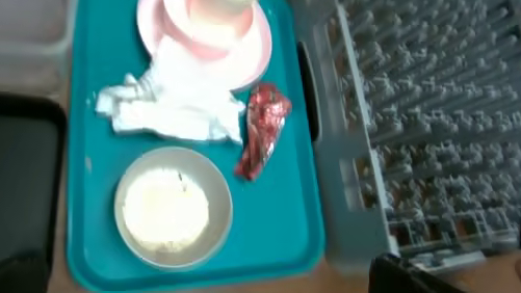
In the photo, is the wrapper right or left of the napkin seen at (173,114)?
right
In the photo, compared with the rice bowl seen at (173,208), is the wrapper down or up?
up
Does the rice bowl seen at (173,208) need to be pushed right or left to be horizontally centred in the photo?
right
